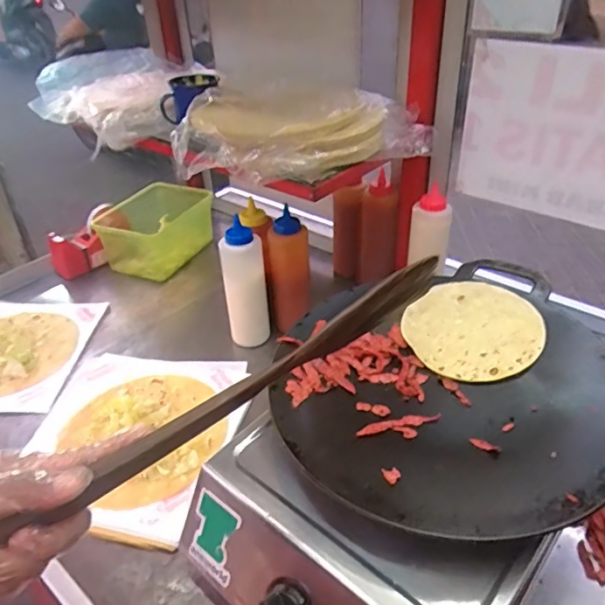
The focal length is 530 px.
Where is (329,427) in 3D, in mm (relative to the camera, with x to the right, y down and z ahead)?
(24, 114, 479)

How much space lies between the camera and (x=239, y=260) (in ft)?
2.43

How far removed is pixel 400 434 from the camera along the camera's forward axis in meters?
0.48

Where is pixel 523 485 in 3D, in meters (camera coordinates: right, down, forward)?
(0.176, 0.146, 0.418)

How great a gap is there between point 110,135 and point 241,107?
246 millimetres

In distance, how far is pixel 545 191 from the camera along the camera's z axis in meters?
0.72

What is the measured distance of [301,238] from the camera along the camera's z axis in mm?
782

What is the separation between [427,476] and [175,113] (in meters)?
0.63

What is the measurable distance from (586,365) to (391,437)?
0.21 m

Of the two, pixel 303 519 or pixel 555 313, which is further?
pixel 555 313

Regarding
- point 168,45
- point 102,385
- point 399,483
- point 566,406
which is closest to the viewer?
point 399,483

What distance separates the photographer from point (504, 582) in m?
0.40

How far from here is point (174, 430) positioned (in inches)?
14.49

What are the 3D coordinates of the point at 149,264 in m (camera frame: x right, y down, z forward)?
(-0.299, -0.074, 1.025)

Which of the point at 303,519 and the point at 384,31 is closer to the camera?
the point at 303,519

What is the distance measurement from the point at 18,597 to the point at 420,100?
5.957 feet

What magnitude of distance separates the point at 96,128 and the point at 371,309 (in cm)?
59.5

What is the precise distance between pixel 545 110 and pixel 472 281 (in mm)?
243

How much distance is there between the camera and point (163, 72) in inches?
41.24

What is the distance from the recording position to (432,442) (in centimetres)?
47.1

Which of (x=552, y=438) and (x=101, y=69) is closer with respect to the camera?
(x=552, y=438)

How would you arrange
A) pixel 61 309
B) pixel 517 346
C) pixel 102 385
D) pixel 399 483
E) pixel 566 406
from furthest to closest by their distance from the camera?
pixel 61 309, pixel 102 385, pixel 517 346, pixel 566 406, pixel 399 483

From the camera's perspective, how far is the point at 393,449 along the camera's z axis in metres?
0.47
